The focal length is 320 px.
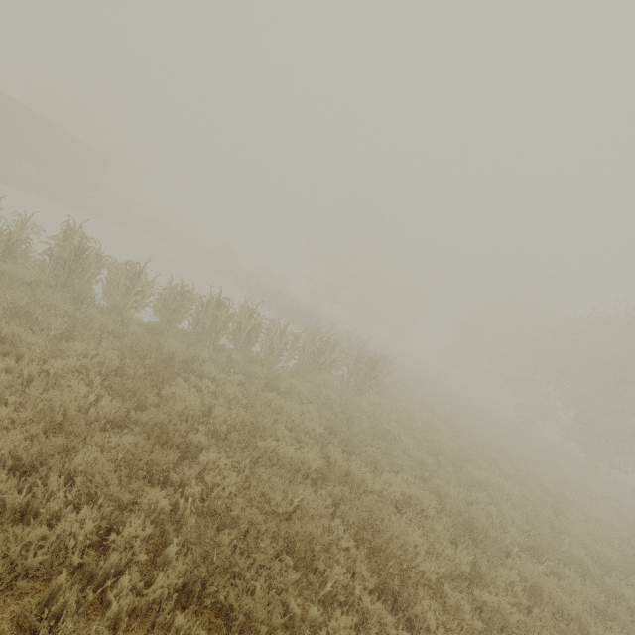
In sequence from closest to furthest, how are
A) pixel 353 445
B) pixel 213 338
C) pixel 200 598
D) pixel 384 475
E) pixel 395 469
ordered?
pixel 200 598
pixel 384 475
pixel 395 469
pixel 353 445
pixel 213 338

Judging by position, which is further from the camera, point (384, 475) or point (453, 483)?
point (453, 483)

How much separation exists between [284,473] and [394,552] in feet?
6.22

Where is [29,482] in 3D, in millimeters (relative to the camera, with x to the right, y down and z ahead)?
(-2801, 1606, 3086)

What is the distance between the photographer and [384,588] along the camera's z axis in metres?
4.11

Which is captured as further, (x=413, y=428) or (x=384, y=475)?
(x=413, y=428)

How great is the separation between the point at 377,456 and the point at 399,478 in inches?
24.8

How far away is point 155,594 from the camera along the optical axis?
2.66 metres

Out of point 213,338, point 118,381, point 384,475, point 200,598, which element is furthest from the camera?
point 213,338

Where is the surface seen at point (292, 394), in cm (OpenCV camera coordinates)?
(-72, 219, 905)

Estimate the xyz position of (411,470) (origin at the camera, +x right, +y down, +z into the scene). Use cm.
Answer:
(232, 379, 785)

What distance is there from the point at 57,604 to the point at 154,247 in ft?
107

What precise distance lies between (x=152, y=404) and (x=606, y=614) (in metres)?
9.06

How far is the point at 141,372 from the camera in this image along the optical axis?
5.81m

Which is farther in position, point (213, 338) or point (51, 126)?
point (51, 126)

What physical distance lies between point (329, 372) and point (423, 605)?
883 cm

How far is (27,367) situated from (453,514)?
25.7 ft

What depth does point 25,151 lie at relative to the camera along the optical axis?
80.8 feet

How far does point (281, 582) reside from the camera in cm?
335

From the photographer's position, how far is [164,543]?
3.33 m
